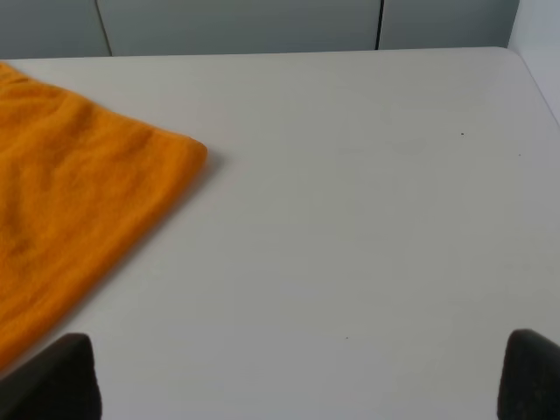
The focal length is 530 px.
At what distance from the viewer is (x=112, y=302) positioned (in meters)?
0.381

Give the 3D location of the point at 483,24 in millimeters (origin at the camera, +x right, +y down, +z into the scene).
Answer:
(253, -234, 657)

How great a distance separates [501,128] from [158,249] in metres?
0.338

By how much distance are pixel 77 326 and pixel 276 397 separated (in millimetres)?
148

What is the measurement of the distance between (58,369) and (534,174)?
0.453m

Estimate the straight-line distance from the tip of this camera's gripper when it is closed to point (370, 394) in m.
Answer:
0.228

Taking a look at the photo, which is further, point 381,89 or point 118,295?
point 381,89

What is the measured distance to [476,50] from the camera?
592mm

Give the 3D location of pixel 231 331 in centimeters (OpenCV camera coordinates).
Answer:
(-3.2, 8.0, 36.2)

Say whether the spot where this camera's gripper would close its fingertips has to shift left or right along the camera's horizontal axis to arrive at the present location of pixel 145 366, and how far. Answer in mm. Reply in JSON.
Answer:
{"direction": "left", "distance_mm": 91}

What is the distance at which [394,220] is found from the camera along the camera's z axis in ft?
1.411

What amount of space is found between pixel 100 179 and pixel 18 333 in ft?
0.504

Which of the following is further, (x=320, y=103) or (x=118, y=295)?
(x=320, y=103)

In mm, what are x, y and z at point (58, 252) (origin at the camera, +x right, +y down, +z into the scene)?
(-169, 30, 409)

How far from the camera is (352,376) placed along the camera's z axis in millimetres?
335

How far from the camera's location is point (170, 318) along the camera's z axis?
1.216 feet

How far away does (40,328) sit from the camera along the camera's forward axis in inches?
14.32

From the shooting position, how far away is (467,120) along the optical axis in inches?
20.28

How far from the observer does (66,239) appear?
1.375 feet

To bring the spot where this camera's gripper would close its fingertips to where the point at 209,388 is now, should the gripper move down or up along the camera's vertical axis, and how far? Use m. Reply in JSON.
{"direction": "down", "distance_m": 0.080}

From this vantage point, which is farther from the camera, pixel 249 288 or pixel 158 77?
pixel 158 77

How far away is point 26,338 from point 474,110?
1.443 feet

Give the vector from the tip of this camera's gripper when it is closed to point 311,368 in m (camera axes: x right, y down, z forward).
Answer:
(0.017, 0.069, 0.220)

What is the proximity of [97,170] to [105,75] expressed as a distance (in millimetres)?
174

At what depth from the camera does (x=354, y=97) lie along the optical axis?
54.9 centimetres
